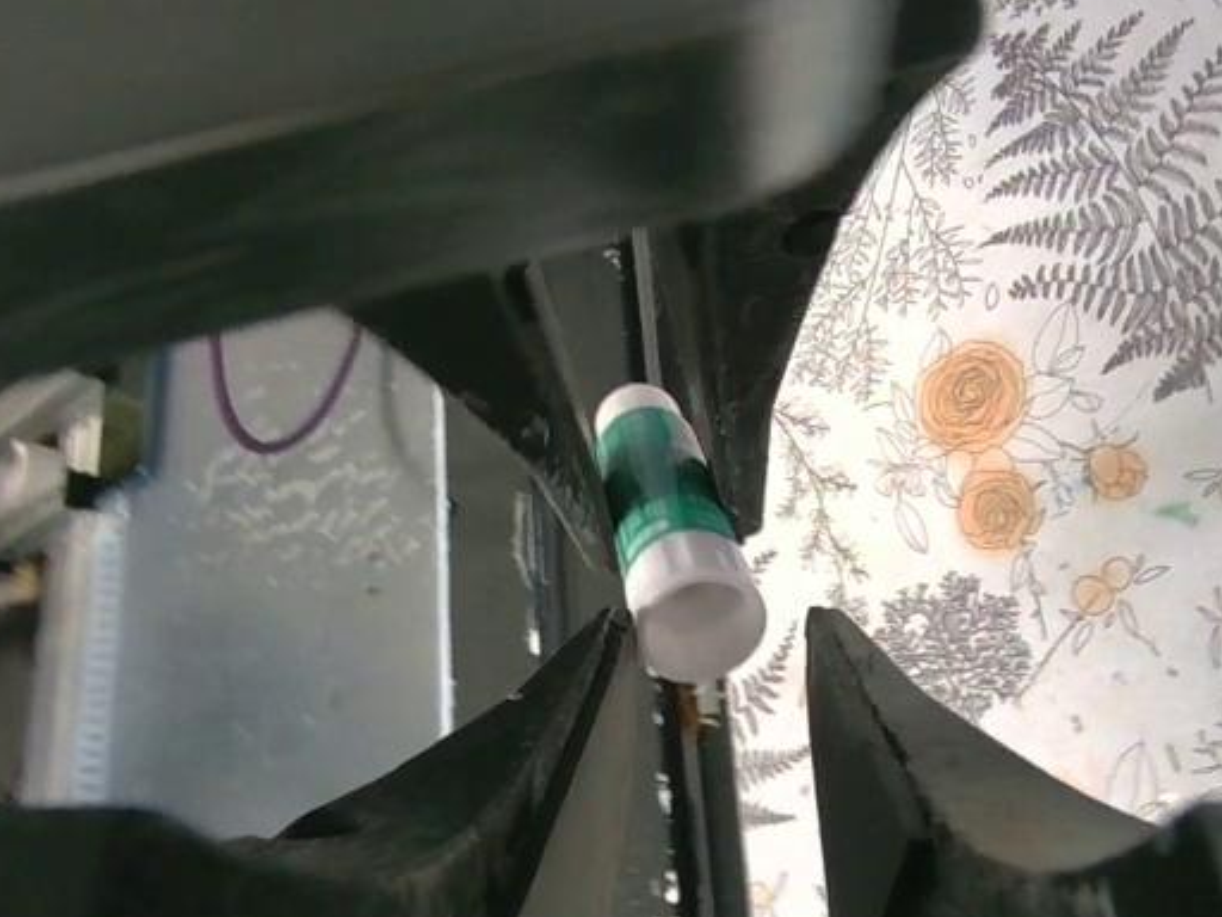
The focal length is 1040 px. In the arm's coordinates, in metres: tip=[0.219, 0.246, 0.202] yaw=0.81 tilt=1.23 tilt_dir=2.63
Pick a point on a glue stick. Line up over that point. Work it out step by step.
Glue stick: at (690, 588)
Going straight down, the gripper lands at: (730, 635)
Gap right in the picture: about -0.003 m
Gap up in the picture: about 0.006 m
Picture right, in the arm's axes = (cos(yaw), sin(yaw)) = (cos(0.81), sin(0.81)) = (0.689, 0.724)
Picture up, in the arm's axes = (-sin(yaw), cos(yaw)) = (-0.724, 0.689)
Move = gap right * picture right + gap up * picture up = -0.003 * (0.689, 0.724) + 0.006 * (-0.724, 0.689) = (-0.006, 0.002) m
New position = tip + move = (0.219, 0.246) + (-0.006, 0.002) = (0.213, 0.248) m
Distance to move = sqrt((-0.006)^2 + 0.002^2) = 0.006 m
Lined up before moving (within 0.02 m)? 0.006 < 0.02, so yes
